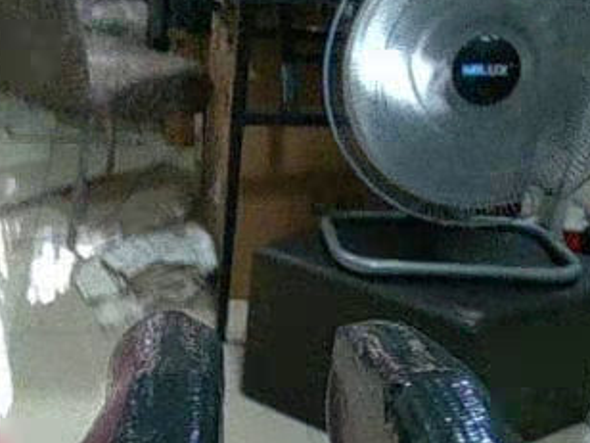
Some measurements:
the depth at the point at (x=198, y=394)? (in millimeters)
72 mm
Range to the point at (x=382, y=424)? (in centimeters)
7.3 cm
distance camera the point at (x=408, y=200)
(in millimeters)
1194 mm
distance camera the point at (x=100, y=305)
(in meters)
1.535 m
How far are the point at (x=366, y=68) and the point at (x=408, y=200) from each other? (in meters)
0.203 m
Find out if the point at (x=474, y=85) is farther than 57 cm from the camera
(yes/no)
yes
